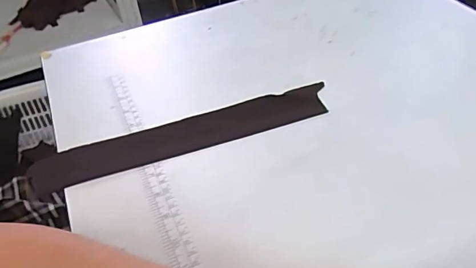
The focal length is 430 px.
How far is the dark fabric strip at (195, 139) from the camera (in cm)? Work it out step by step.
Endpoints: (30, 181), (318, 96)
True size ~ 29.5 cm
Apparent size = sqrt((318 - 30)**2 + (181 - 96)**2) = 300 px
Distance = focal length * true size / apparent size = 430 * 29.5 / 300 = 42.3 cm
